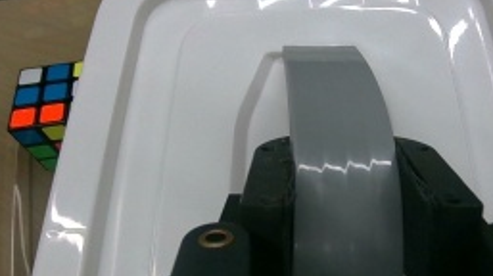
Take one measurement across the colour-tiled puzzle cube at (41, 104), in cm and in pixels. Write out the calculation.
True size ≈ 6.3 cm
Edges: (28, 152), (52, 65)
Size in pixels = √((52 − 28)² + (152 − 65)²) = 90 px
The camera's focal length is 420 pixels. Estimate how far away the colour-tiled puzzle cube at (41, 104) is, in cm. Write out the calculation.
Depth = focal length × true size ÷ size in pixels = 420 × 6.3 ÷ 90 = 29.4 cm
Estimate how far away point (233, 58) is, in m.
0.192
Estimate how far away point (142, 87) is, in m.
0.186
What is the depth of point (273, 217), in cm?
7.3
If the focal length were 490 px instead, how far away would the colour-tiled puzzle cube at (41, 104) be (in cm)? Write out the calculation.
Depth = focal length × true size ÷ size in pixels = 490 × 6.3 ÷ 90 = 34.3 cm
